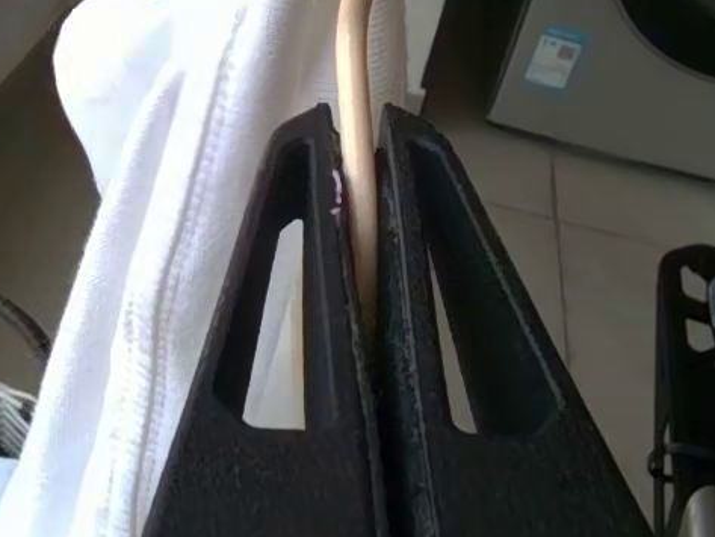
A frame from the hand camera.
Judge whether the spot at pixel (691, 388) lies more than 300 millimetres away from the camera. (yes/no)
Yes.
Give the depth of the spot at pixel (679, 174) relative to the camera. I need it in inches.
Its depth is about 66.5 inches.
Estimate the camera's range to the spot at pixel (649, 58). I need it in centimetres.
Its depth is about 153.3 centimetres.
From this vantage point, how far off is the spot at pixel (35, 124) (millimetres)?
Estimated at 1413 millimetres.
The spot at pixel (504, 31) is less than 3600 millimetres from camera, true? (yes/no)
Yes.
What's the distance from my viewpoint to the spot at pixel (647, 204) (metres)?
Estimated at 1.605 metres.
